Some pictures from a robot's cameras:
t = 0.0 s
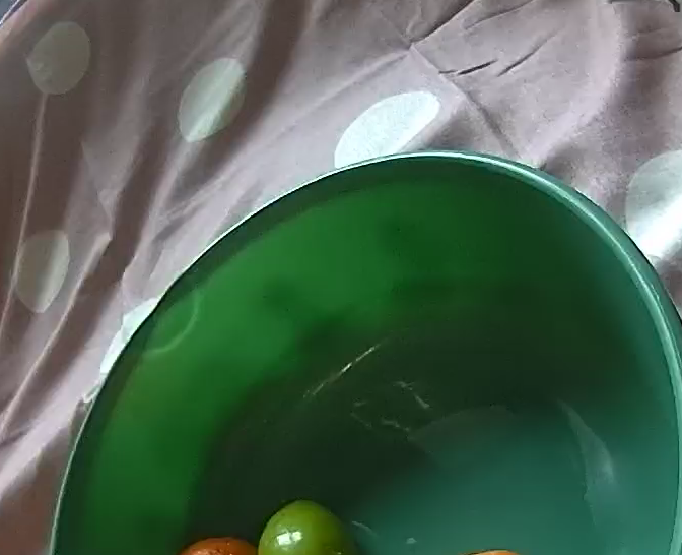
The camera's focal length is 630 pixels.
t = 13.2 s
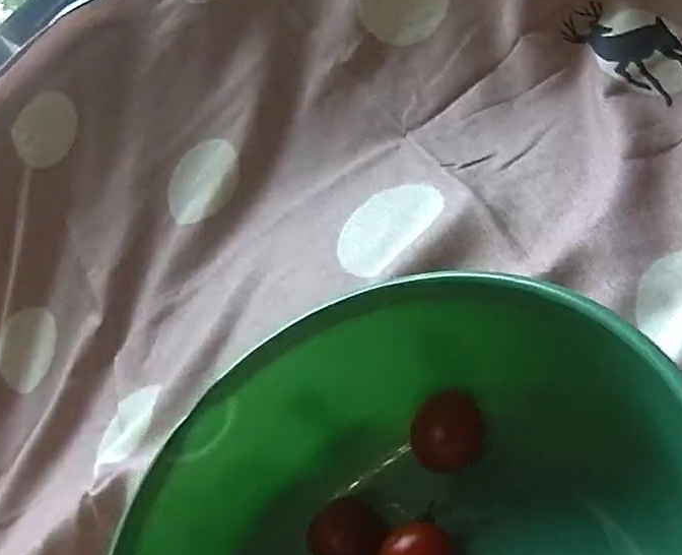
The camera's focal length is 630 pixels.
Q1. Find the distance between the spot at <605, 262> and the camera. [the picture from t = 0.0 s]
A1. 13.5 cm

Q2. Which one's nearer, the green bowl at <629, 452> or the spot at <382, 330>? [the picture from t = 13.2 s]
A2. The green bowl at <629, 452>

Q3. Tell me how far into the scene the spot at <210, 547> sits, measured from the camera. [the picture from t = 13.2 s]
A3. 22.6 cm

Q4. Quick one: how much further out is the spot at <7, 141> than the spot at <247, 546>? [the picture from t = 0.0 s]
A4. 31.7 cm

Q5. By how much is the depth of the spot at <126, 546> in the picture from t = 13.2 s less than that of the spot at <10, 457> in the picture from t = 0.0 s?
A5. 18.5 cm

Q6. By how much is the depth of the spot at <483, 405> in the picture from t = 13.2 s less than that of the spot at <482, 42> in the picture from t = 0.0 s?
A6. 12.8 cm

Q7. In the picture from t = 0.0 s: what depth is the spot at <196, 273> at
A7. 22.8 cm

